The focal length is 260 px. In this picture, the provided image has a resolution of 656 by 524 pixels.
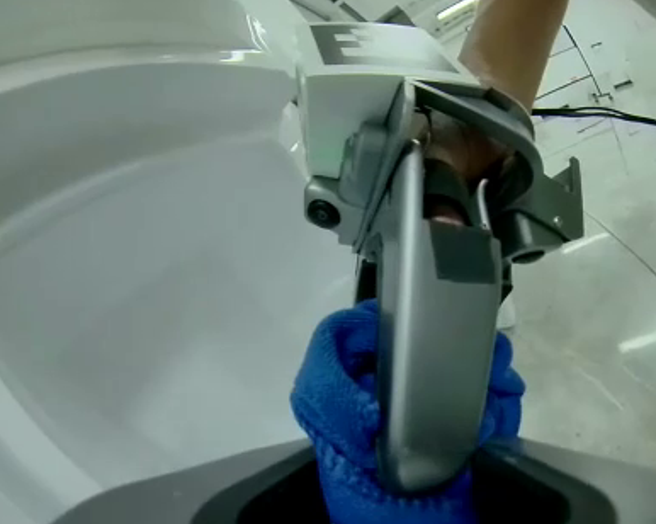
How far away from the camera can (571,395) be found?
166 mm

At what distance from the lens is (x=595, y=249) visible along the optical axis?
31.8 centimetres

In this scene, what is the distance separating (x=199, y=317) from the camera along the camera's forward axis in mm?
267

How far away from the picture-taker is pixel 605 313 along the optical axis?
0.21 metres

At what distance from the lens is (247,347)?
0.914 feet

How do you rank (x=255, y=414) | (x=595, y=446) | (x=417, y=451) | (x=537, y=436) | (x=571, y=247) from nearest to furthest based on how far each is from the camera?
1. (x=417, y=451)
2. (x=595, y=446)
3. (x=537, y=436)
4. (x=255, y=414)
5. (x=571, y=247)

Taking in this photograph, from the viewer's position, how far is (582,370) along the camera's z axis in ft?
0.59

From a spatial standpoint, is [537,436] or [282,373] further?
[282,373]

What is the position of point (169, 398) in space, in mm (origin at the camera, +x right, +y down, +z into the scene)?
(-159, 121, 219)

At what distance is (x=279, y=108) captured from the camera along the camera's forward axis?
0.25m

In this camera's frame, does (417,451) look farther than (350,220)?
No

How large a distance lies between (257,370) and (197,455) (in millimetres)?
107

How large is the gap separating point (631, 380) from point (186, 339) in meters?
0.47

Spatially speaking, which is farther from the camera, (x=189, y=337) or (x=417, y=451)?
(x=189, y=337)

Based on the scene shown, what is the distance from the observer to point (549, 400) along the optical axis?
0.596 feet

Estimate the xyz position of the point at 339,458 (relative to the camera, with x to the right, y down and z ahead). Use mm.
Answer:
(0, 64, 70)

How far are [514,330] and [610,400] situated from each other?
18.8cm

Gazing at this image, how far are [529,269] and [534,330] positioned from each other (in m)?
0.20

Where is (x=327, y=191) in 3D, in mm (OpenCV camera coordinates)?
(-1, -34, 127)

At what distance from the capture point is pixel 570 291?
28.8 centimetres

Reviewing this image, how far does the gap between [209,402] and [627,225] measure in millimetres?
745

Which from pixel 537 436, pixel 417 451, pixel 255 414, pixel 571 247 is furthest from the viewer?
pixel 571 247

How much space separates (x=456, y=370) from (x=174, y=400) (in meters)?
0.27
